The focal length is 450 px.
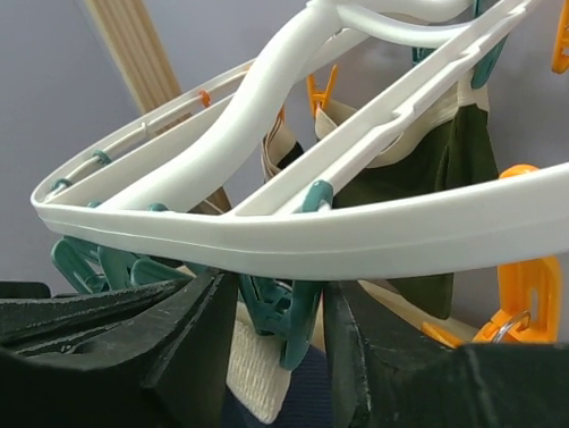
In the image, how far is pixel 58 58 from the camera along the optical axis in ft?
2.28

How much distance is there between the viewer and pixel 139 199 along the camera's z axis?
0.18 metres

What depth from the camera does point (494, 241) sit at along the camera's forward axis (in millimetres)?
89

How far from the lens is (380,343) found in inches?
3.05

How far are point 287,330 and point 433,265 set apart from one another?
0.217ft

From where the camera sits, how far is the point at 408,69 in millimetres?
427

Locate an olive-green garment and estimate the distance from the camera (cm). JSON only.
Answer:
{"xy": [450, 157], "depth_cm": 39.1}

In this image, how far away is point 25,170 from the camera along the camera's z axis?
694 mm

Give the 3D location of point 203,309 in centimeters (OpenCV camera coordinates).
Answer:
(-1.9, 2.2, 10.3)

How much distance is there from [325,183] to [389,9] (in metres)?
0.18

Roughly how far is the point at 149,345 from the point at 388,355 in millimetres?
40

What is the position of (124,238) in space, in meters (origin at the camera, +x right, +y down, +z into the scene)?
(-0.057, 0.009, 0.159)

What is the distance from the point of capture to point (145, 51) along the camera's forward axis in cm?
44.5

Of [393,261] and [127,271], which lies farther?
[127,271]

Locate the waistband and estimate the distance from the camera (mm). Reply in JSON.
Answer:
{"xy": [257, 372], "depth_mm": 164}

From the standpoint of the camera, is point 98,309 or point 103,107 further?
point 103,107

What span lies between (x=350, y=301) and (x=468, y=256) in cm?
2.7

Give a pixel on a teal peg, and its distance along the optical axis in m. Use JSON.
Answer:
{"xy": [291, 316], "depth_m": 0.142}

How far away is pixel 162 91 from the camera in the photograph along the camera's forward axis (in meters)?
0.46

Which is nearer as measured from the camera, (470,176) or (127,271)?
(127,271)
